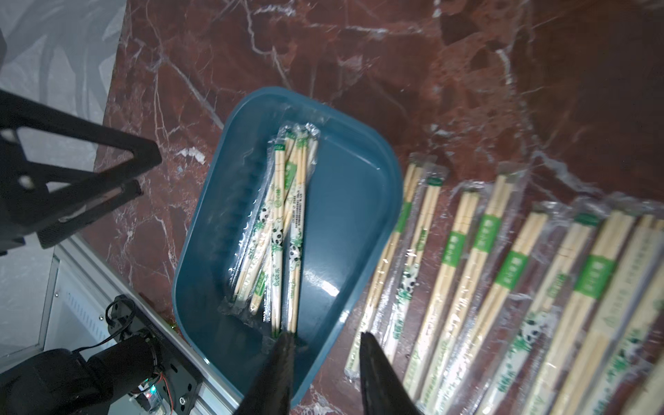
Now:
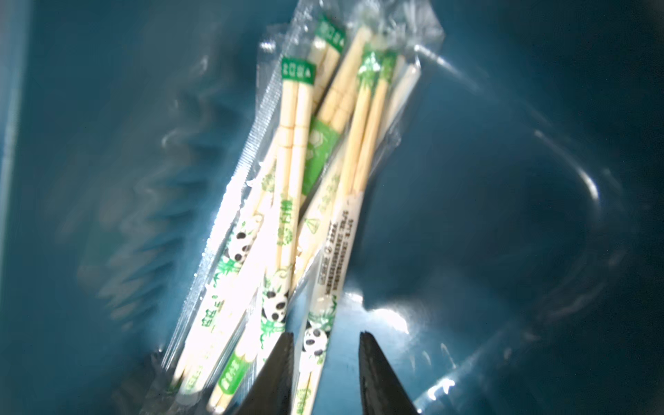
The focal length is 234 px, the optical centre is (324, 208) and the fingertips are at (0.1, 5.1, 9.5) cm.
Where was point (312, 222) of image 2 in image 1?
[288, 198]
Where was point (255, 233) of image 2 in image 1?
[269, 208]
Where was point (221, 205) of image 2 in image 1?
[257, 199]
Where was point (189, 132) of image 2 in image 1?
[247, 171]
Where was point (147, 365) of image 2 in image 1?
[221, 289]
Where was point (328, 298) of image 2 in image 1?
[296, 229]
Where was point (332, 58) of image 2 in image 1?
[291, 142]
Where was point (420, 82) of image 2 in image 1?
[319, 145]
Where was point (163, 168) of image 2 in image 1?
[239, 181]
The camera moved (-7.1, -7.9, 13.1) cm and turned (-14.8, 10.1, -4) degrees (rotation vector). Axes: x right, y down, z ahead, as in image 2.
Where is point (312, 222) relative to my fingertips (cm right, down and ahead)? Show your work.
Same point in image 1: (288, 198)
Lens distortion: small
With the camera's turn undone = (288, 198) rotated by (14.8, -10.1, 4) degrees = (244, 129)
Parallax in y = 129 − 222 = -93 px
Pixels from centre = 129 − 208 = -79 px
Depth = (focal length × move down − pixels from centre × move ahead) ÷ parallax = (234 × (-7.9) − (-79) × 13.1) ÷ (-93) = (-1848.6 − (-1034.9)) ÷ (-93) = -813.7 ÷ (-93) = 8.7 cm
Right of the camera = (x − centre x) × depth ÷ focal length = (312 − 324) × 8.7 ÷ 234 = -0.4 cm
Down from the camera = (y − centre y) × depth ÷ focal length = (222 − 208) × 8.7 ÷ 234 = 0.5 cm
Offset = (right, down, depth) − fingertips = (-0.4, 0.5, 8.7) − (0.1, 5.1, 9.5) = (-0.5, -4.6, -0.8) cm
Would the fingertips close on that exact spot? no
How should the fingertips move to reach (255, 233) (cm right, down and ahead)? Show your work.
Same point in image 1: (269, 208)
Lens distortion: small
With the camera's turn undone = (269, 208) rotated by (14.8, -10.1, 4) degrees = (222, 138)
Parallax in y = 138 − 233 = -95 px
Pixels from centre = 138 − 208 = -70 px
Depth = (focal length × move down − pixels from centre × move ahead) ÷ parallax = (234 × (-7.9) − (-70) × 13.1) ÷ (-95) = (-1848.6 − (-917)) ÷ (-95) = -931.6 ÷ (-95) = 9.8 cm
Right of the camera = (x − centre x) × depth ÷ focal length = (255 − 324) × 9.8 ÷ 234 = -2.9 cm
Down from the camera = (y − centre y) × depth ÷ focal length = (233 − 208) × 9.8 ÷ 234 = 1.0 cm
Offset = (right, down, depth) − fingertips = (-2.9, 1.0, 9.8) − (0.1, 5.1, 9.5) = (-3.0, -4.1, 0.3) cm
Would the fingertips close on that exact spot? no
